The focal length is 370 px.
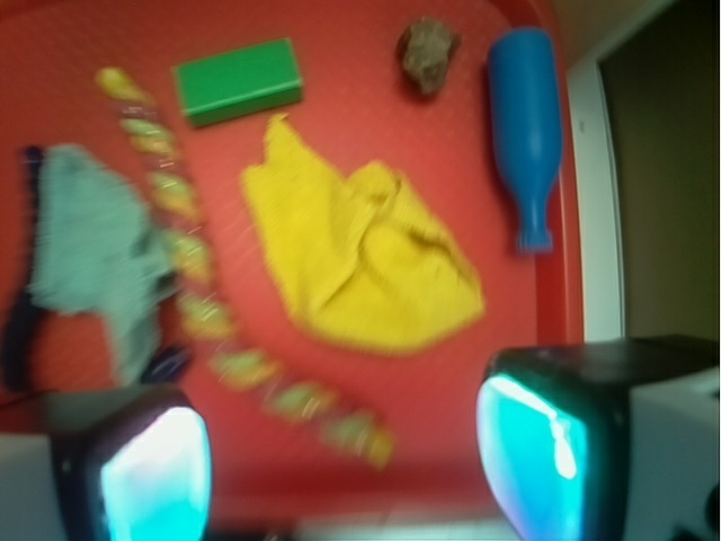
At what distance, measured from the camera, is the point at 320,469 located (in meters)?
0.182

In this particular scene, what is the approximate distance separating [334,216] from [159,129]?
97 mm

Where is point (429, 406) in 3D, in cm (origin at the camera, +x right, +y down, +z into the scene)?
(4.4, 6.6, 18.8)

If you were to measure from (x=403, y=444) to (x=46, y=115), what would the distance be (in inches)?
10.16

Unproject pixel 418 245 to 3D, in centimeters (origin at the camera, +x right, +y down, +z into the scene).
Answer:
(3.6, -1.4, 17.5)

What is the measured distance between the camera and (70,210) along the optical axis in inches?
6.44

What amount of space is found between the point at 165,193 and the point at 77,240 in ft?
0.149

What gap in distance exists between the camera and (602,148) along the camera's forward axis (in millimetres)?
199

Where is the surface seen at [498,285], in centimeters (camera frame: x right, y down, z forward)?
(8.2, 0.5, 19.3)

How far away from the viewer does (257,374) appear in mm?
174

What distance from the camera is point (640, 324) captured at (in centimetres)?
19.6

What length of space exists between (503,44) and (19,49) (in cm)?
27.0

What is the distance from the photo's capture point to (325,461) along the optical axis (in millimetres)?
182

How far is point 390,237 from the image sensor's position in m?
0.173

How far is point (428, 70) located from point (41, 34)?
22.0cm

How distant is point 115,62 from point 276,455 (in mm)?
225

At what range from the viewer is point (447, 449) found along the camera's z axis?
7.35 inches

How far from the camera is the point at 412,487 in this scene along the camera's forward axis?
0.179m
